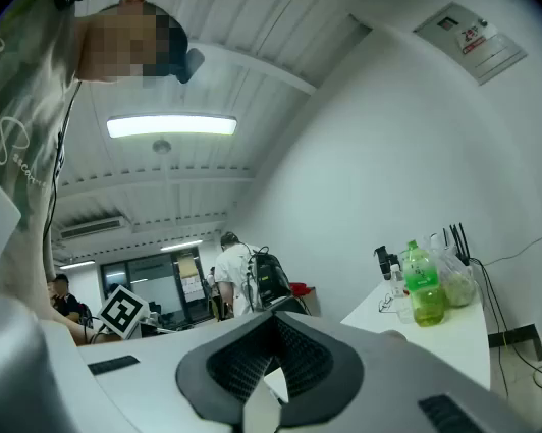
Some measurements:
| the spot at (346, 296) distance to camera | 1.3 metres |
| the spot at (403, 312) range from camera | 0.4 metres |
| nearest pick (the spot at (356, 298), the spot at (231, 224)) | The spot at (356, 298) |
